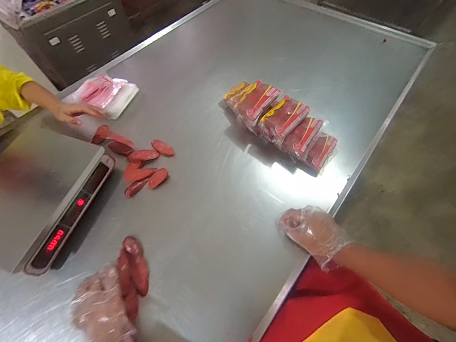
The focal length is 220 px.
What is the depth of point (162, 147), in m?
0.757
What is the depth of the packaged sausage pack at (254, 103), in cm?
72.2
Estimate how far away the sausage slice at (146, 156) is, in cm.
73.3
